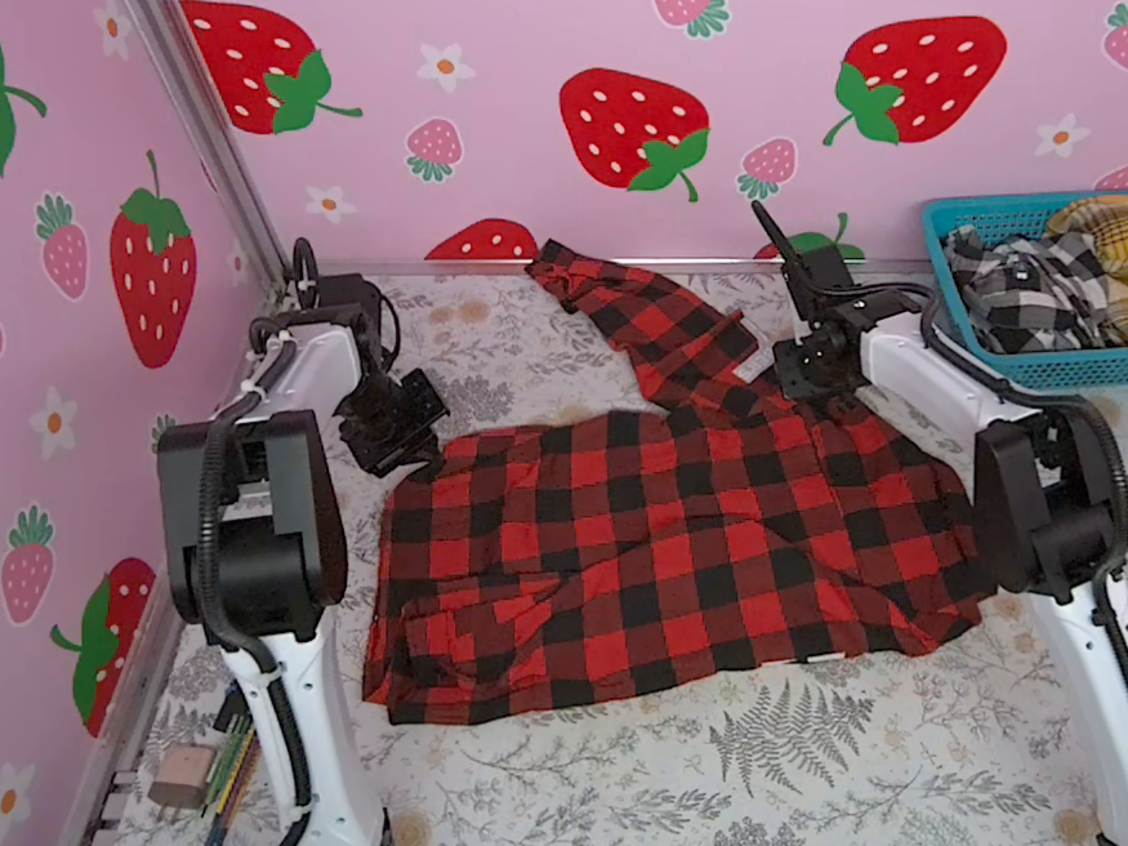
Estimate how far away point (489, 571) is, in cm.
95.8
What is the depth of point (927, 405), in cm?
75.9
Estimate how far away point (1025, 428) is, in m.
0.69
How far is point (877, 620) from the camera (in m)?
0.91
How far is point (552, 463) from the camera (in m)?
1.03
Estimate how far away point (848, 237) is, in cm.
123.8
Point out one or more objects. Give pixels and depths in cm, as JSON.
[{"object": "white black plaid shirt", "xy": [1034, 294], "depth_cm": 106.3}, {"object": "teal plastic basket", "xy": [1079, 283], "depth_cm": 110.2}]
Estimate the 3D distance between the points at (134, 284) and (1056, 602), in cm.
90.8
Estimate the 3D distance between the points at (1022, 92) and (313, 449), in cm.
87.5
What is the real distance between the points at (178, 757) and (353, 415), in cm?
33.4
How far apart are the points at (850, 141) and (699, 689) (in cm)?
64.8
